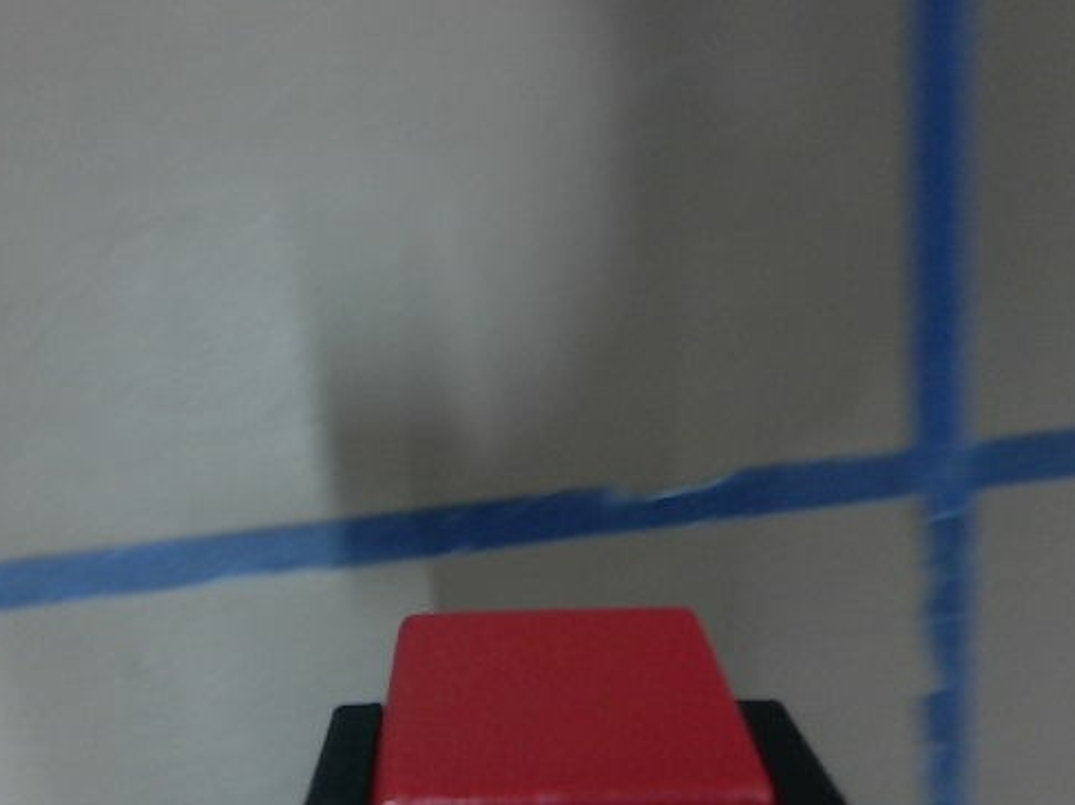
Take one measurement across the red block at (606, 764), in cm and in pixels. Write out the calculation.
True size ≈ 4.4 cm
Edges: (379, 764), (759, 764)
Size in pixels = 759 − 379 = 380 px
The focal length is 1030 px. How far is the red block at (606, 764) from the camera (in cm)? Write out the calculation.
Depth = focal length × true size / size in pixels = 1030 × 4.4 / 380 = 11.9 cm
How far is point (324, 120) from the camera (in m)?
0.179
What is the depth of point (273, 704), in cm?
20.3
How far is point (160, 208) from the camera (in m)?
0.182
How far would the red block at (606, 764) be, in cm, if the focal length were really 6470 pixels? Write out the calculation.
Depth = focal length × true size / size in pixels = 6470 × 4.4 / 380 = 74.9 cm
